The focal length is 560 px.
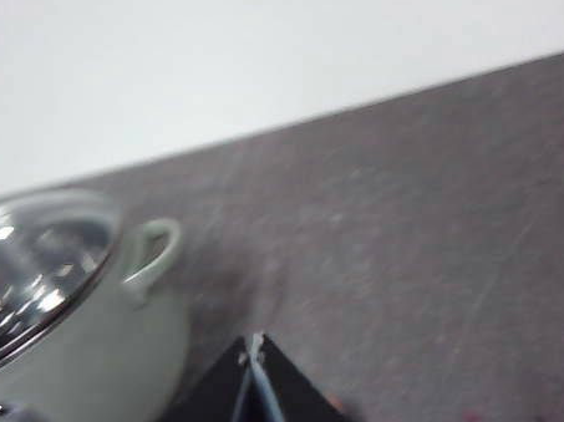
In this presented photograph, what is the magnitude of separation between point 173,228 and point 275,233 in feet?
0.657

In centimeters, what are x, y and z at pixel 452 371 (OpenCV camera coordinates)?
(11.3, 10.7, 37.4)

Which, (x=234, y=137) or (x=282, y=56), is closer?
(x=282, y=56)

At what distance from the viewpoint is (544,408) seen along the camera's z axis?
334 millimetres

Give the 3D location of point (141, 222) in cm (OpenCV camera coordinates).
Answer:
(-17.9, 1.4, 70.4)

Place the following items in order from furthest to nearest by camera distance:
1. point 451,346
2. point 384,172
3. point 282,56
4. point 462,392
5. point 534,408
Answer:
point 282,56
point 384,172
point 451,346
point 462,392
point 534,408

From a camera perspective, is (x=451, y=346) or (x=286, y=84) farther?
(x=286, y=84)

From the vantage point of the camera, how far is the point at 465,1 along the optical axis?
72.0 cm

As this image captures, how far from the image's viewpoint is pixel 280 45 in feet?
2.539

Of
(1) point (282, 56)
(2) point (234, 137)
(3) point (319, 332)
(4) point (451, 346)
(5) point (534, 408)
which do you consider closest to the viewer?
(5) point (534, 408)

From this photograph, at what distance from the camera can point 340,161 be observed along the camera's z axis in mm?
673

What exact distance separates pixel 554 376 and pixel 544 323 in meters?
0.046

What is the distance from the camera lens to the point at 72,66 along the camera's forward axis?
823 mm

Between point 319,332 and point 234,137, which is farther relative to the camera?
point 234,137

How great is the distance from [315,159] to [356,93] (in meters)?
0.156

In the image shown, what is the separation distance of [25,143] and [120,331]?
65.9cm

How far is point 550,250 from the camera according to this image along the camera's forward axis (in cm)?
44.0

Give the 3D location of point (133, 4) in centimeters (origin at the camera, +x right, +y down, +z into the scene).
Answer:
(-19.9, -27.7, 76.4)

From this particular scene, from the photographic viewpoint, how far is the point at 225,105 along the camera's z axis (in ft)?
2.723

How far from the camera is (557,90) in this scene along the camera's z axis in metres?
0.649

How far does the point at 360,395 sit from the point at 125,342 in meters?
0.162

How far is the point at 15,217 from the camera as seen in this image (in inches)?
18.27
